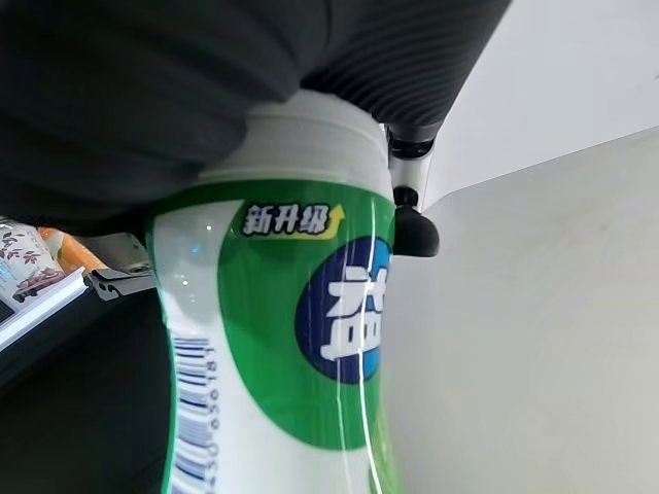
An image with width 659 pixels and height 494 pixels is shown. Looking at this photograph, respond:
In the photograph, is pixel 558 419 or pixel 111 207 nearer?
pixel 111 207

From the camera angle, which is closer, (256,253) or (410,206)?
(256,253)

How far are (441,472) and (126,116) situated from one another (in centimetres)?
21.9

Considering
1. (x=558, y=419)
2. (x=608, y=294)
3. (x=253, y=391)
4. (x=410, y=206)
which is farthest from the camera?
(x=608, y=294)

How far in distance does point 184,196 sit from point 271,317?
0.030 meters

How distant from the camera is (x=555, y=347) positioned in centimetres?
21.1

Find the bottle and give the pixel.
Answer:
(278, 339)

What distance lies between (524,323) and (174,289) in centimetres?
26.1

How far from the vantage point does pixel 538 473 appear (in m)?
0.155

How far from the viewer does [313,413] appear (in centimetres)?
6.9

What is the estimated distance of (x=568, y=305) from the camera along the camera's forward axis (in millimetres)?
235

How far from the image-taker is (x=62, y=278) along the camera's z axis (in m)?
0.381

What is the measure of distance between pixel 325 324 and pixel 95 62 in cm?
5.6

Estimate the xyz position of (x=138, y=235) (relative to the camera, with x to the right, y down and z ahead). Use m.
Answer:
(-0.042, -0.007, 0.077)

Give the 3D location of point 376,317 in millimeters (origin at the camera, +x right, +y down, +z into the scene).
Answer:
(15, 13, 78)

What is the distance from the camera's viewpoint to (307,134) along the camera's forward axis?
6.6 cm

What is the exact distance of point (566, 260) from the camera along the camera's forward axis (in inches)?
11.12

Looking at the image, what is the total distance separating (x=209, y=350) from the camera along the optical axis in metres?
0.069
